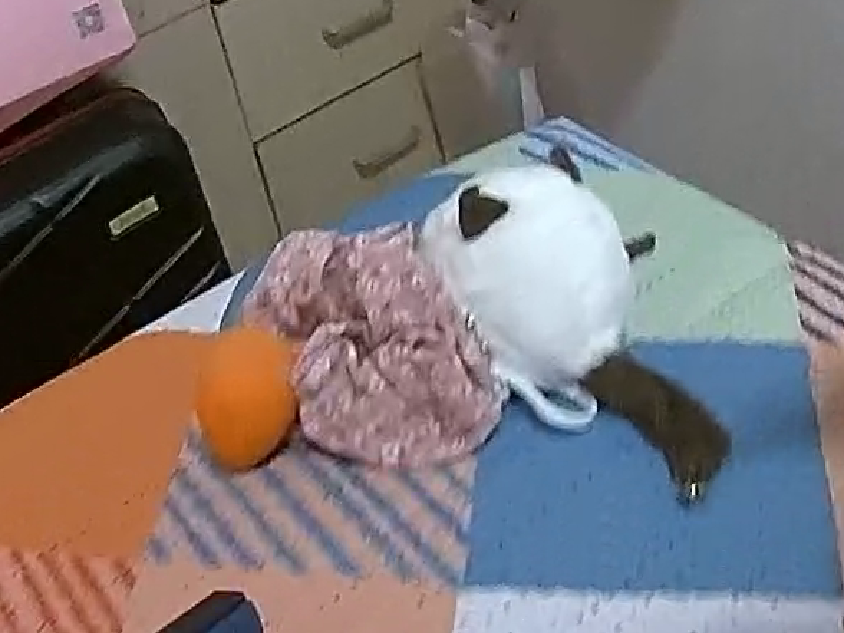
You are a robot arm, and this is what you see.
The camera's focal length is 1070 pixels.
The black suitcase located at (x=2, y=270) is the target; the vertical direction the pink floral cloth located at (x=392, y=373) needs to travel in the image is up.
With the black suitcase located at (x=2, y=270) as reference, camera depth of the pink floral cloth located at (x=392, y=373): closer.
Left/right direction to push the pink floral cloth located at (x=392, y=373) to the black suitcase located at (x=2, y=270): left.
